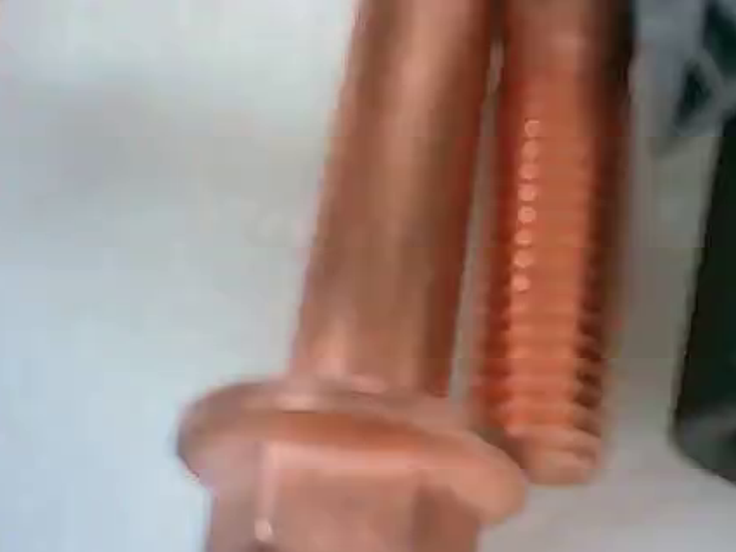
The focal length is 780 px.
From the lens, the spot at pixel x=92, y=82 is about 12.1 cm away.
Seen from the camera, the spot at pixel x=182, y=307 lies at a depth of 12.9 cm.
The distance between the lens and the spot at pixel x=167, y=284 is 12.8 cm.
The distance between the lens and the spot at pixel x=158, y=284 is 12.8 cm.
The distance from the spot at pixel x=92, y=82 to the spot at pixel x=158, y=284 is 3.3 cm.
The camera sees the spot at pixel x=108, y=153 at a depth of 12.2 cm.
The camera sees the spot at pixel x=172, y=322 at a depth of 13.0 cm.
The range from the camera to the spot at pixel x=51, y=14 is 12.1 cm.
